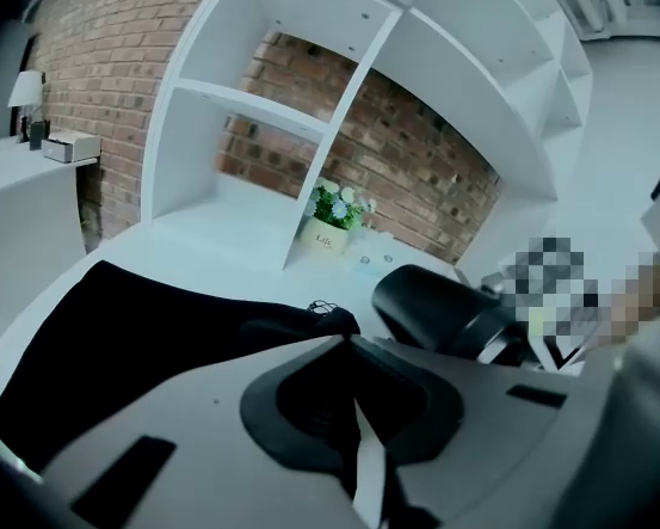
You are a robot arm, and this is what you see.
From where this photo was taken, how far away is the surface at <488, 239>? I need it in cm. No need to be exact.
56 centimeters
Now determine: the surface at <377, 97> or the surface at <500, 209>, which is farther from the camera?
the surface at <500, 209>
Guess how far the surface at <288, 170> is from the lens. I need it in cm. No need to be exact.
51 centimeters
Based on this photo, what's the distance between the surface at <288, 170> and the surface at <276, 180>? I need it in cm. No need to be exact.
5 centimeters
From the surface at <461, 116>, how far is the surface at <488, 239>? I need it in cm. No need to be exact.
48 centimeters
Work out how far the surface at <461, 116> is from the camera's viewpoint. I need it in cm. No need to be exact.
32 centimeters
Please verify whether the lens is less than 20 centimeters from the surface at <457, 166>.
no
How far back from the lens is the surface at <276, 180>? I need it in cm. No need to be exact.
52 centimeters
